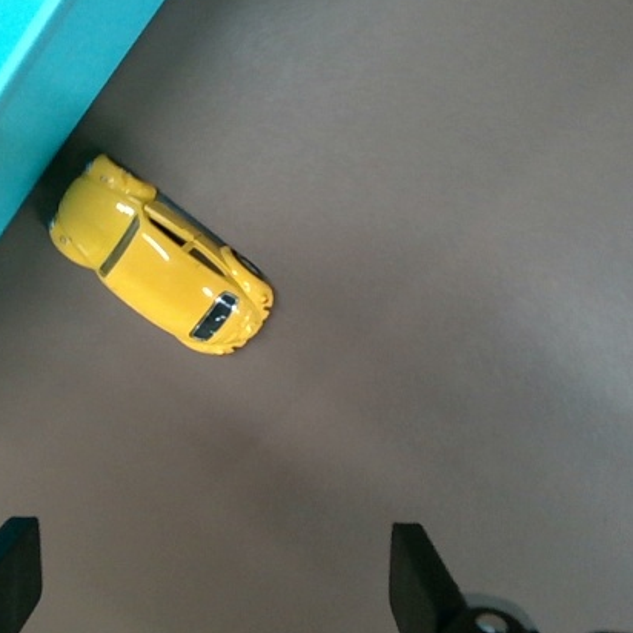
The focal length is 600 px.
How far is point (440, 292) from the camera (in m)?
0.276
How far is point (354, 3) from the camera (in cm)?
24.4
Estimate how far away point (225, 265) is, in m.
0.265
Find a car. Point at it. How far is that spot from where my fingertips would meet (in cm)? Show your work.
Where the fingertips would meet: at (216, 555), depth ≈ 16.4 cm
Car: at (160, 274), depth ≈ 25.7 cm
Ahead = object depth - fingertip depth = 25.7 - 16.4 = 9.3 cm
Right of the fingertips ≈ -3.0 cm
Down from the fingertips ≈ -8.7 cm
Straight-line distance = √(ahead² + right² + down²) = √(9.3² + (-3.0)² + (-8.7)²) = 13.1 cm
